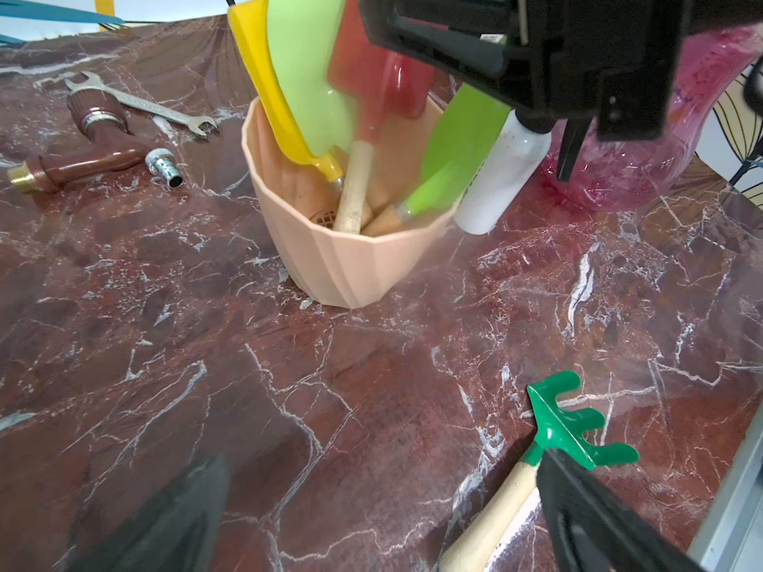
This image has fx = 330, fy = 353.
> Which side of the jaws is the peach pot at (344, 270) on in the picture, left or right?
left
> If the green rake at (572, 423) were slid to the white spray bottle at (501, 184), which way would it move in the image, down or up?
up
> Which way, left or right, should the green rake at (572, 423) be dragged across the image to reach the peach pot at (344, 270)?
left
